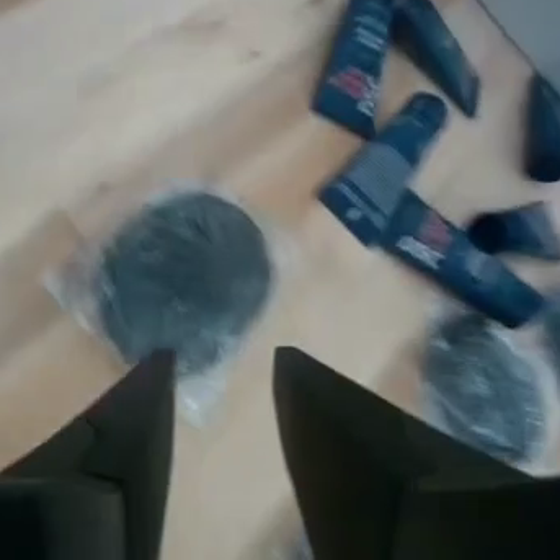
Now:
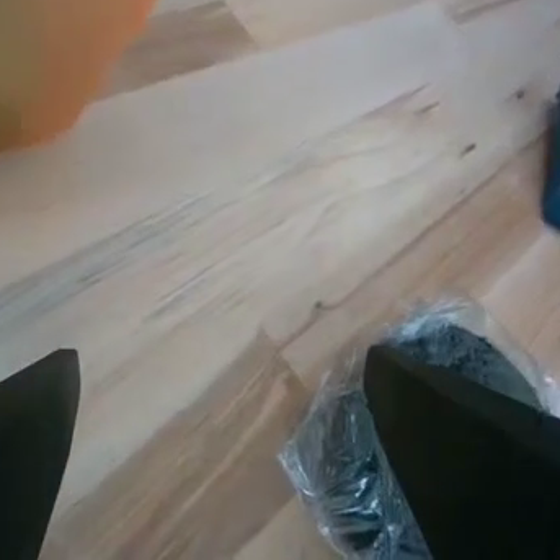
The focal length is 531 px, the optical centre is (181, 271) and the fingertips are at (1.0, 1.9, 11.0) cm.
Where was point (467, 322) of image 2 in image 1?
[220, 191]
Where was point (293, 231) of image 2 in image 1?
[87, 133]
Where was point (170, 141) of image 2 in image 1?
out of view
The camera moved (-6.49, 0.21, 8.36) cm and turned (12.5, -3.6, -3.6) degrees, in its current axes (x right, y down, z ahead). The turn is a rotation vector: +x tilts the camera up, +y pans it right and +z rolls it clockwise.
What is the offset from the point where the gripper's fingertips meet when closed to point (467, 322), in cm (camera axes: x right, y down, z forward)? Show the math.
Same point in image 1: (220, 191)
Lens distortion: small
With the camera's turn undone = (220, 191) rotated by (-12.5, 3.6, 3.6) degrees = (255, 311)
Shift in x = 255 - 467 = -212 px
Pixels from centre = 255 - 181 = 74 px
Depth = (focal length · move right - pixels from centre · move ahead) / shift = (531 · (-6.49) - 74 · 8.36) / (-212) = (-3446.19 - 618.64) / (-212) = -4064.83 / (-212) = 19.2 cm
Right of the camera = (x - centre x) · depth / focal length = (467 - 181) · 19.2 / 531 = 10.3 cm
Down from the camera = (y - centre y) · depth / focal length = (322 - 271) · 19.2 / 531 = 1.8 cm
From the fingertips = (right, down, depth) - fingertips = (10.3, 1.8, 19.2) - (1.0, 1.9, 11.0) = (9.3, -0.1, 8.2) cm
Between the fingers? no
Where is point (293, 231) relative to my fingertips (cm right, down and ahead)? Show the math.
Same point in image 1: (87, 133)
Lens distortion: small
With the camera's turn undone = (87, 133) rotated by (-12.5, 3.6, 3.6) degrees = (129, 248)
Shift in x = 129 - 293 = -164 px
Pixels from centre = 129 - 181 = -52 px
Depth = (focal length · move right - pixels from centre · move ahead) / shift = (531 · (-6.49) - (-52) · 8.36) / (-164) = (-3446.19 - (-434.72)) / (-164) = -3011.47 / (-164) = 18.4 cm
Right of the camera = (x - centre x) · depth / focal length = (293 - 181) · 18.4 / 531 = 3.9 cm
Down from the camera = (y - centre y) · depth / focal length = (231 - 271) · 18.4 / 531 = -1.4 cm
From the fingertips = (right, down, depth) - fingertips = (3.9, -1.4, 18.4) - (1.0, 1.9, 11.0) = (2.9, -3.3, 7.4) cm
Between the fingers? no
